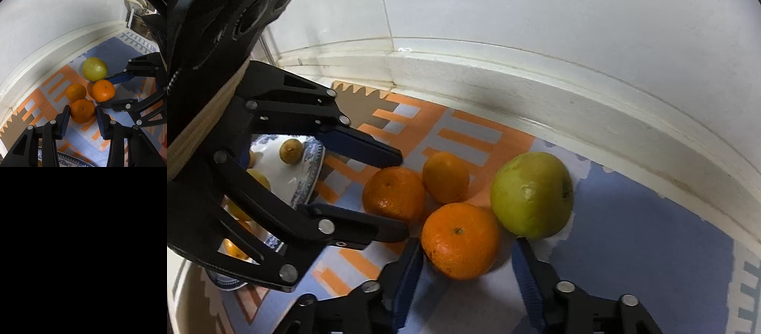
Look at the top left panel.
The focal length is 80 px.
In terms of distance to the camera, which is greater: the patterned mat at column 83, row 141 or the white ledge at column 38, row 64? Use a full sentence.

In this photo, of the patterned mat at column 83, row 141 and the white ledge at column 38, row 64, the more distant one is the white ledge.

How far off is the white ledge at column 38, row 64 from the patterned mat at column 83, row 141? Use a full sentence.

Between the patterned mat at column 83, row 141 and the white ledge at column 38, row 64, the distance is 0.179 meters.

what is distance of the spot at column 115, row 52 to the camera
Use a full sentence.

Seen from the camera, the spot at column 115, row 52 lies at a depth of 0.216 meters.

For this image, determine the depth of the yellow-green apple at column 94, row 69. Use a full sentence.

In this image, the depth of the yellow-green apple at column 94, row 69 is roughly 0.134 meters.

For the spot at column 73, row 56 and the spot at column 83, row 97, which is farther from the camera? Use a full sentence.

Between the spot at column 73, row 56 and the spot at column 83, row 97, the object deeper in the scene is the spot at column 73, row 56.

